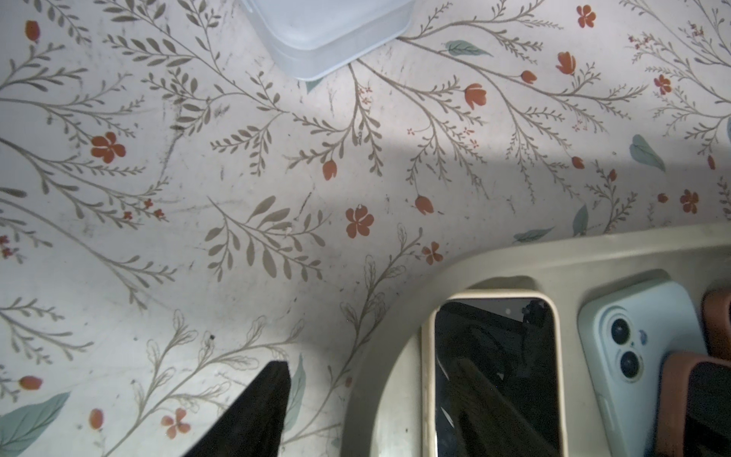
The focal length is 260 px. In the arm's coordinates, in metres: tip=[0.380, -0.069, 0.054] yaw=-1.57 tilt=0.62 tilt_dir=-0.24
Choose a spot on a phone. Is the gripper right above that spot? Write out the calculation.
Phone: pixel (491, 345)
Where the gripper would land: (365, 373)
Offset right in the picture ≈ 0.070 m
Offset up in the picture ≈ -0.001 m
Picture right, in the arm's axes = (cos(yaw), sin(yaw)) = (cos(-1.57), sin(-1.57)) = (0.001, -1.000)
Picture up, in the arm's axes = (-sin(yaw), cos(yaw)) = (1.000, 0.001)
Move = offset right × picture right + offset up × picture up = 0.070 × (0.001, -1.000) + (-0.001) × (1.000, 0.001) = (-0.001, -0.070) m
New position = tip + move = (0.380, -0.069) + (-0.001, -0.070) = (0.379, -0.139) m
Distance to move = √((-0.001)² + (-0.070)²) = 0.070 m
Lined up (within 0.02 m)? 0.070 ≥ 0.02, so no
